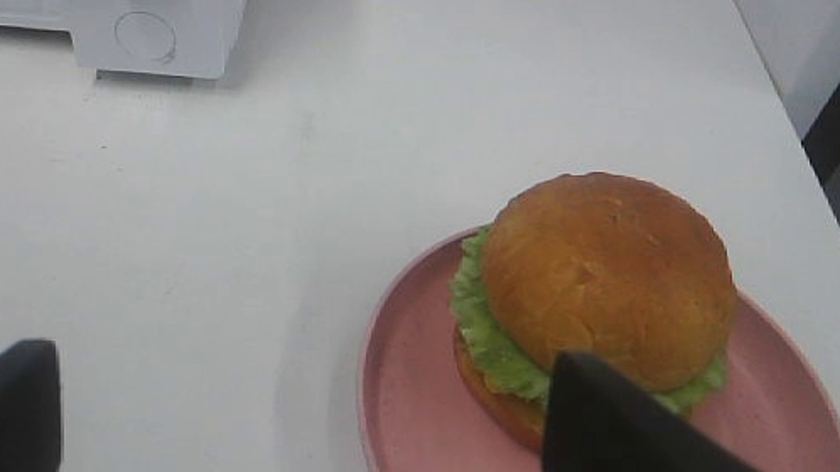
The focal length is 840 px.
Does the end effector have to travel left to line up with the burger @ <594, 294>? no
Which direction and how far sideways to align the fingertips with the pink plate @ <422, 469>? [cm] Digits only. Count left as positive. -5.0
In the eye-in-hand camera, how far vertically is the pink plate @ <422, 469> from the gripper's approach line? [cm] Digits only. Use signs: + is down. +16.7
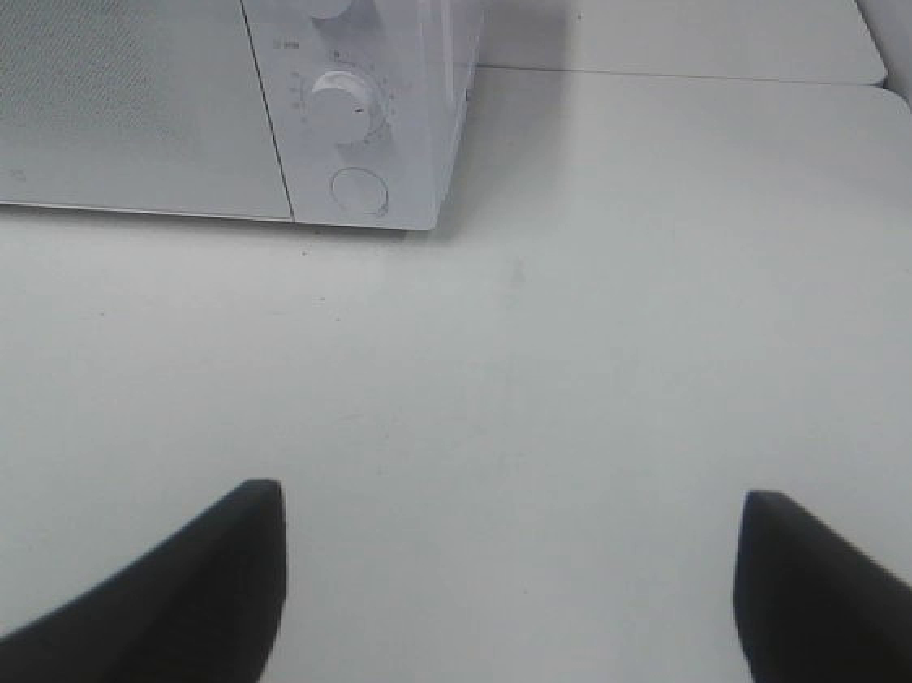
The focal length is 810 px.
Does the end effector have to travel left to line up with the microwave @ <245, 85>? yes
In the eye-in-hand camera, how far vertically is the microwave @ <245, 85> from the gripper's approach line? [cm] Digits only. Use signs: + is down. -3.9
